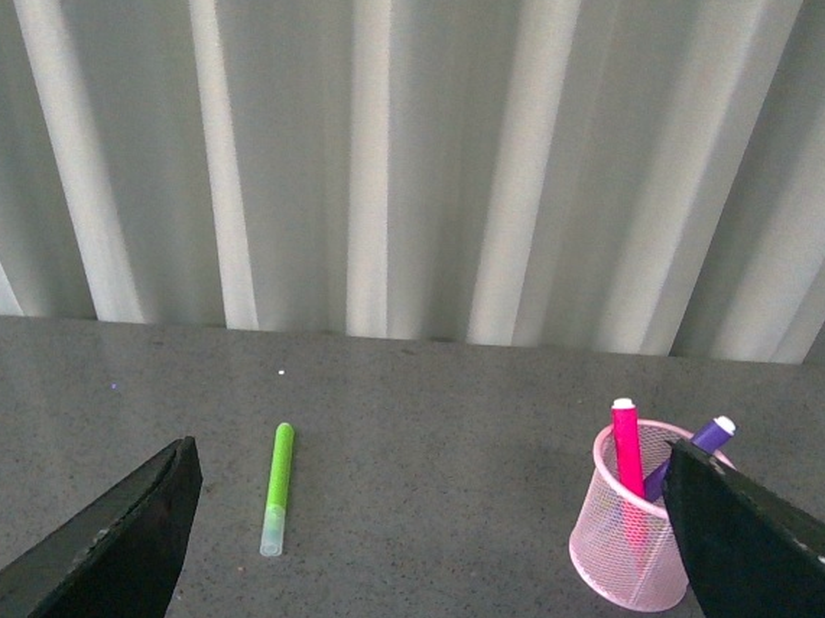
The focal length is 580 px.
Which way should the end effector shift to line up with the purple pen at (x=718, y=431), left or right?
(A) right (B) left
A
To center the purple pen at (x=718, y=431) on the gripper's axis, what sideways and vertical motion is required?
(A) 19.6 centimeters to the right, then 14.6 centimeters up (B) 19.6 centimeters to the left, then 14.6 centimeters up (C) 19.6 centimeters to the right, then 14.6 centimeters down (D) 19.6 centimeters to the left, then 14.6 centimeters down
C
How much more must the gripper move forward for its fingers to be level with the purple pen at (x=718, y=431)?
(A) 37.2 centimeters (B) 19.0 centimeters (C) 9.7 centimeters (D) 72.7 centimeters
B
